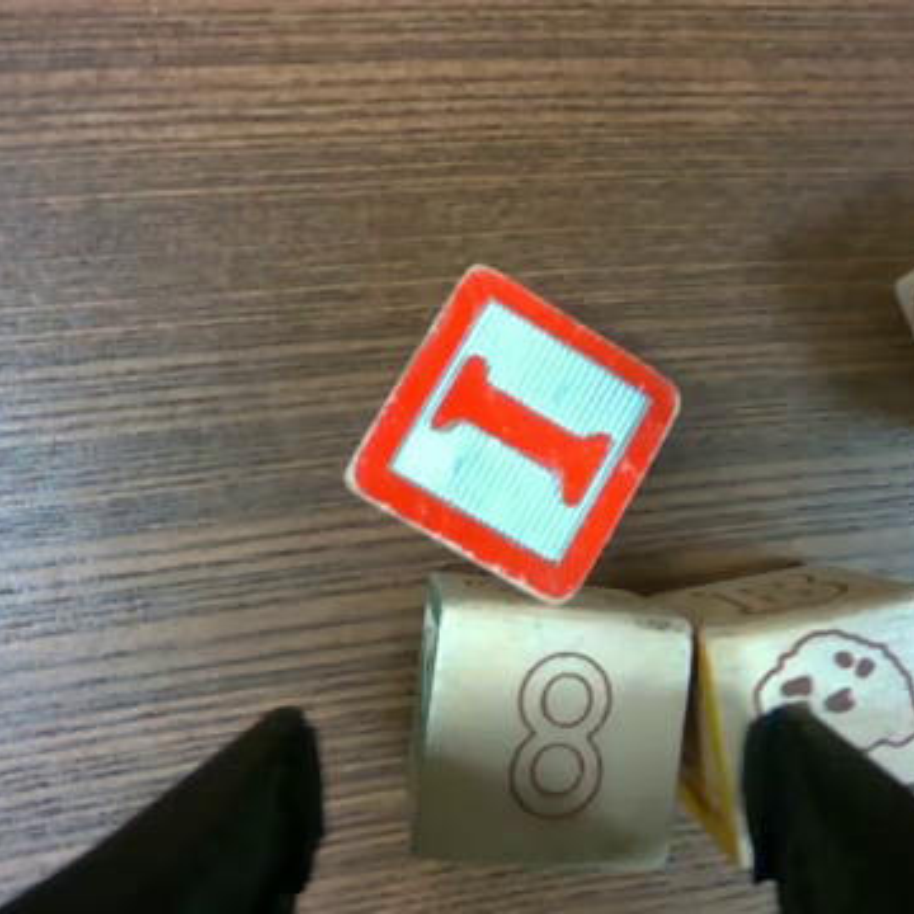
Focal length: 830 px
If I want the fingers aimed exactly at the red-faced cube, how do I shift them without going forward?
(A) left: 0.2 centimetres, then down: 3.4 centimetres
(B) left: 0.2 centimetres, then up: 3.4 centimetres
=> B
how far is the red-faced cube in front of gripper along the direction its pointing
=> 1.6 centimetres
